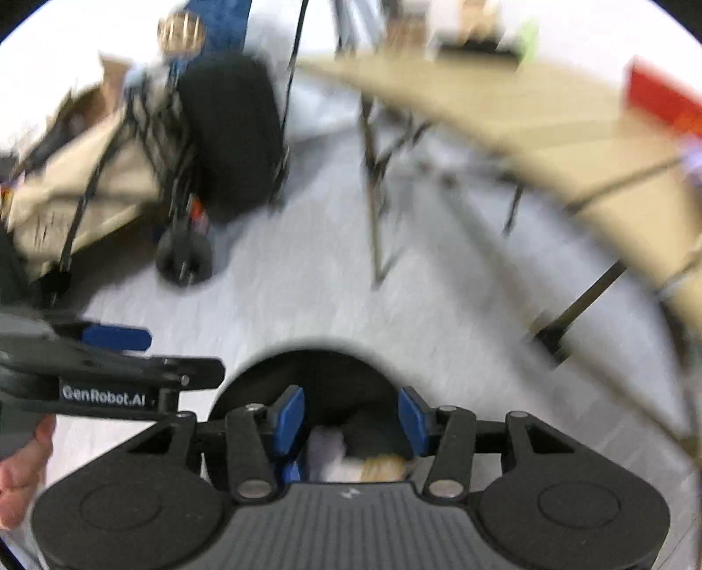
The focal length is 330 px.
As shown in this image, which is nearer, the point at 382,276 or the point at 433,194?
the point at 382,276

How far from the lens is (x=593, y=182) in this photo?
0.126m

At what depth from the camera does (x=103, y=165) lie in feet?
1.701

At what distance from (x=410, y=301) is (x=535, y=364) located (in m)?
0.306

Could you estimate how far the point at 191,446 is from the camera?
2.81 inches

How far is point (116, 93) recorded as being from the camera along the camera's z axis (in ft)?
1.698

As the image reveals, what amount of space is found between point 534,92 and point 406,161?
0.948m

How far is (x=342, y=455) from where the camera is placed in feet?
1.599

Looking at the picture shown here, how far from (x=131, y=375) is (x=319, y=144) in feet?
4.622

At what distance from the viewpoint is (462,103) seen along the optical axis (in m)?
0.201

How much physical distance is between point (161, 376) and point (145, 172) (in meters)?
0.734

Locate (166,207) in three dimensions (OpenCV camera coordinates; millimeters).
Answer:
(-448, -263, 665)

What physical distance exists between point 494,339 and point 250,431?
0.637 m

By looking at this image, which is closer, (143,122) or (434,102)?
(434,102)

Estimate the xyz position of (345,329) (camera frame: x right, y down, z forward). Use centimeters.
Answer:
(-1.6, 2.8, 69.4)

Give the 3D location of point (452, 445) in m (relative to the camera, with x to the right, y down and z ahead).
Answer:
(0.025, 0.032, 0.074)

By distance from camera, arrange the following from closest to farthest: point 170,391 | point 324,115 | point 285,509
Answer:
point 285,509, point 170,391, point 324,115

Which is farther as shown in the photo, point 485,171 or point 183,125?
point 485,171

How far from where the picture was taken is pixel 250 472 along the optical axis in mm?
61

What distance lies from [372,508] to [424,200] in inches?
39.39

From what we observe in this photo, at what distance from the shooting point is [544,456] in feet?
0.200

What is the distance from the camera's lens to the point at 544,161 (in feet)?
0.457

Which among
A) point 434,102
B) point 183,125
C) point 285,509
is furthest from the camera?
point 183,125
